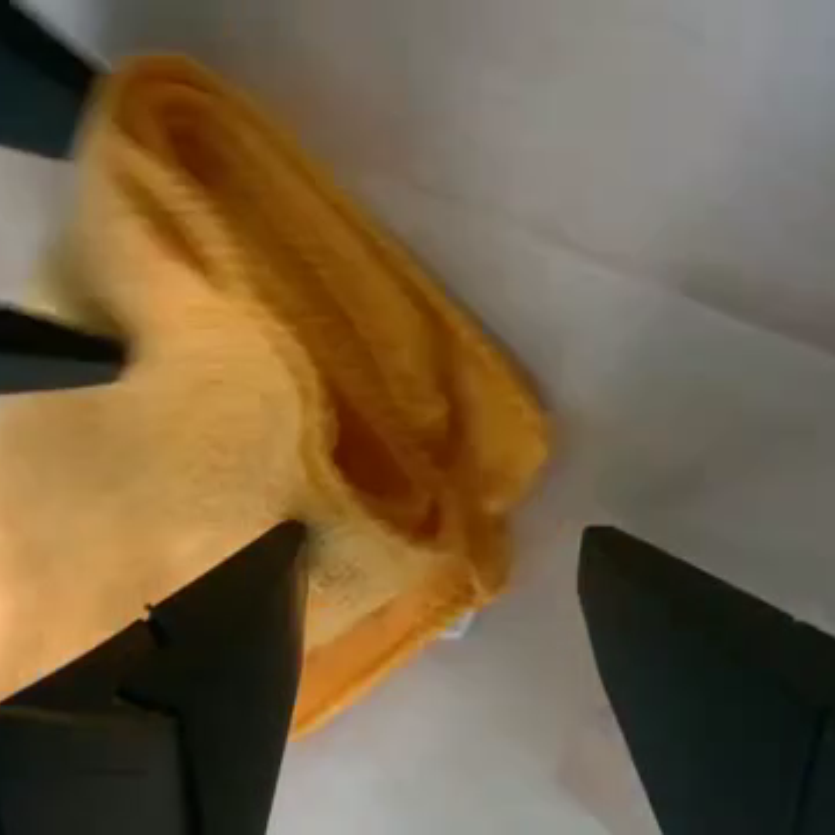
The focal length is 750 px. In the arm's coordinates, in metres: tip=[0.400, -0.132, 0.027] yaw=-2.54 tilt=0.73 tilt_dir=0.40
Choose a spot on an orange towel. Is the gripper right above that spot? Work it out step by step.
Orange towel: pixel (316, 402)
Where the gripper would land: (459, 549)
Gap right in the picture ≈ -0.018 m
Gap up in the picture ≈ 0.022 m
Picture right, in the arm's axes = (cos(yaw), sin(yaw)) = (cos(-2.54), sin(-2.54)) = (-0.824, -0.566)
Picture up, in the arm's axes = (-sin(yaw), cos(yaw)) = (0.566, -0.824)
Move = gap right × picture right + gap up × picture up = -0.018 × (-0.824, -0.566) + 0.022 × (0.566, -0.824) = (0.027, -0.008) m
Goal = tip + move = (0.400, -0.132) + (0.027, -0.008) = (0.427, -0.140) m
Distance to move = √(0.027² + (-0.008)²) = 0.028 m
Lined up (within 0.02 m)? 0.028 ≥ 0.02, so no
